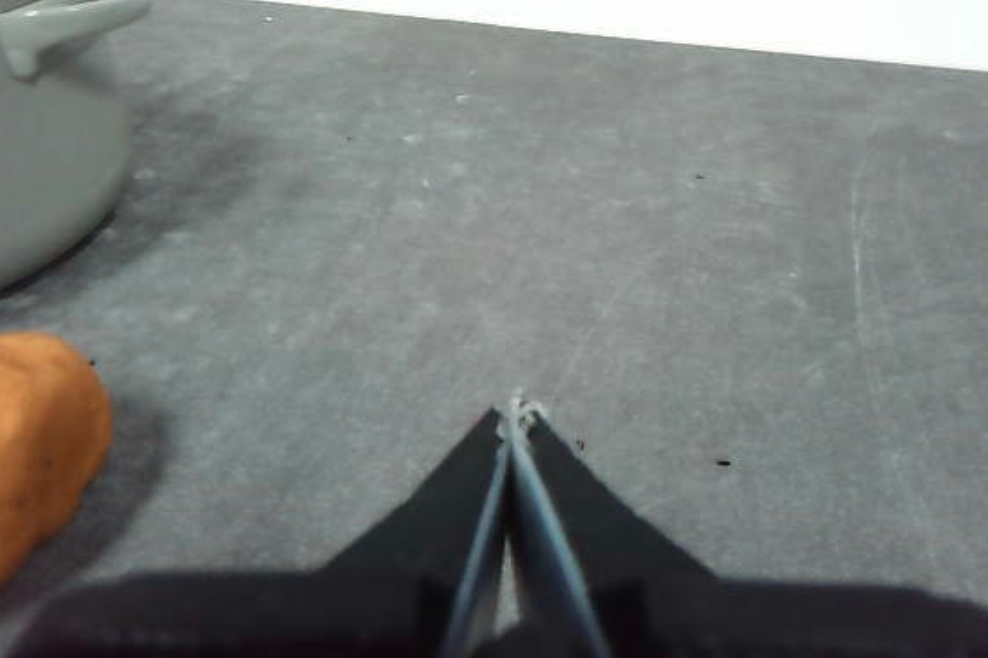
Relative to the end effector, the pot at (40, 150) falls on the left.
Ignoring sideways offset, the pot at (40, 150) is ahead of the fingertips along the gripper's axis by 20.3 centimetres.
